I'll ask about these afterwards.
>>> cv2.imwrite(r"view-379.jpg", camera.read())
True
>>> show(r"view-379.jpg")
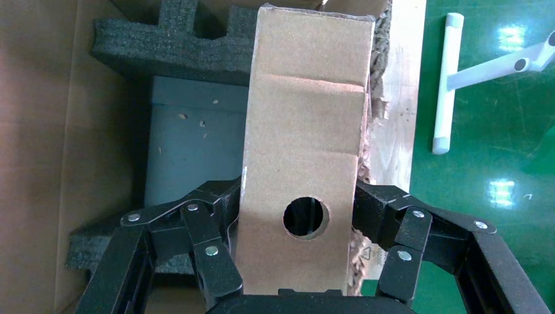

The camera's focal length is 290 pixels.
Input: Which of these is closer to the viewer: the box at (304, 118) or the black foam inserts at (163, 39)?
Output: the box
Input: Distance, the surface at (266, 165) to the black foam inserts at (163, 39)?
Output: 298 mm
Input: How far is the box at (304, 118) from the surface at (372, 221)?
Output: 54 mm
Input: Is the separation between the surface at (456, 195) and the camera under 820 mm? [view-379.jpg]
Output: no
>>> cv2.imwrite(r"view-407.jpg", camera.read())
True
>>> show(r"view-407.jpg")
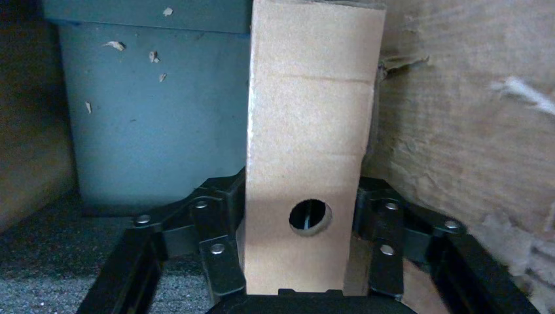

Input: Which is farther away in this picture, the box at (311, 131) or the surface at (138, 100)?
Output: the surface at (138, 100)
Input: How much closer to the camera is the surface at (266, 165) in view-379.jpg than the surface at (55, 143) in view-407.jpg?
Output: 157 mm
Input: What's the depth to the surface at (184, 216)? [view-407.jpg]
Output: 111 mm
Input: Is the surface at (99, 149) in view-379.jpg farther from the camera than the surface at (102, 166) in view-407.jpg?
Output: yes
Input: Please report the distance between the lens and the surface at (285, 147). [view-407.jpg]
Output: 124 mm
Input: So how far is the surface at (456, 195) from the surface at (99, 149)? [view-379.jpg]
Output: 1214 mm
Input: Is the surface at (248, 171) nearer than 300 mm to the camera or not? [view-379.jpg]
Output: yes
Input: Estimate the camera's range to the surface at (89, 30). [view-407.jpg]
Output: 236 mm
